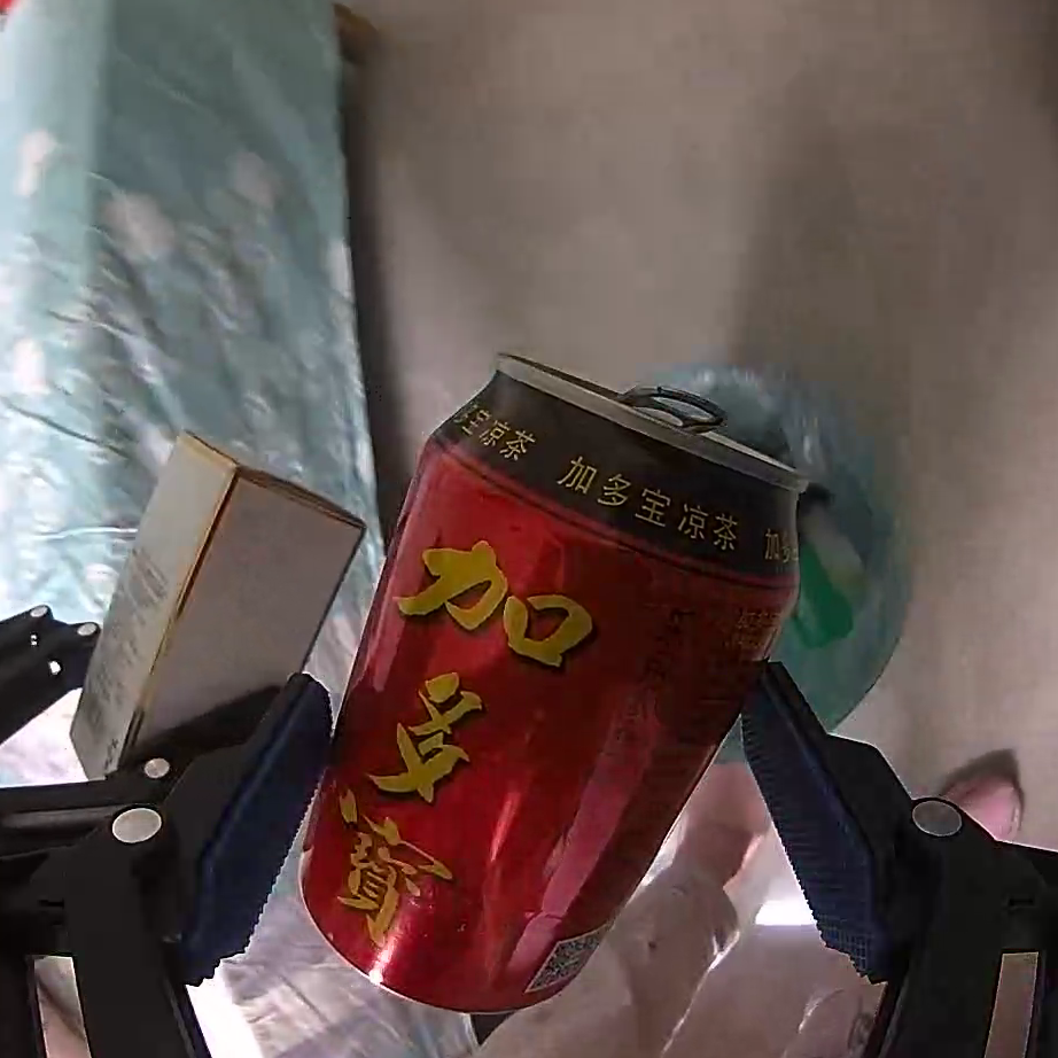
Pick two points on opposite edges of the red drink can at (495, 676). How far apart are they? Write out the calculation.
Actual size ≈ 5.5 cm
Endpoints: (365, 630), (714, 755)
Apparent size = sqrt((714 - 365)^2 + (755 - 630)^2) = 371 px
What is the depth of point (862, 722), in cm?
64.9
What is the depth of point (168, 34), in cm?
52.8
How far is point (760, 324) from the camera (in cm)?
65.8
